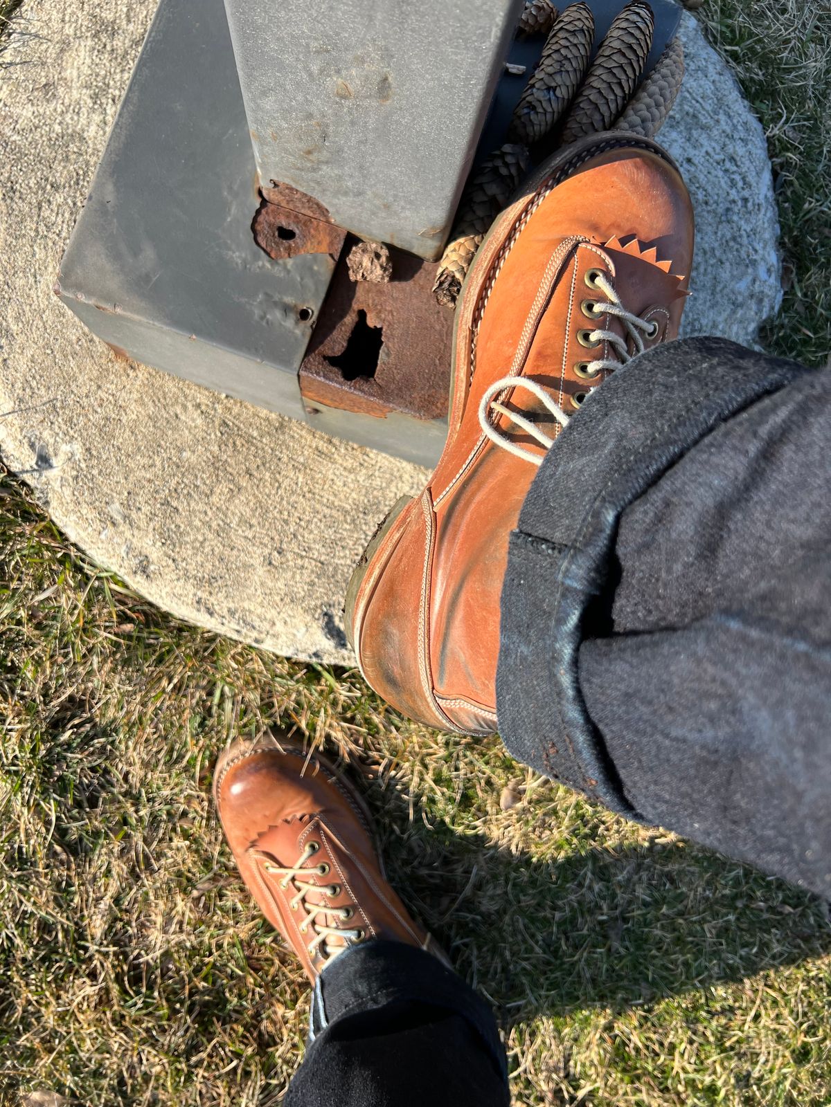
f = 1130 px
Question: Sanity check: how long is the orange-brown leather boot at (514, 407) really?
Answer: 31.4 cm

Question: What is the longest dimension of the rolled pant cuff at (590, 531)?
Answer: 16.5 cm

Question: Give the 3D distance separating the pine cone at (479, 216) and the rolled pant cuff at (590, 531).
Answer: 24.4 cm

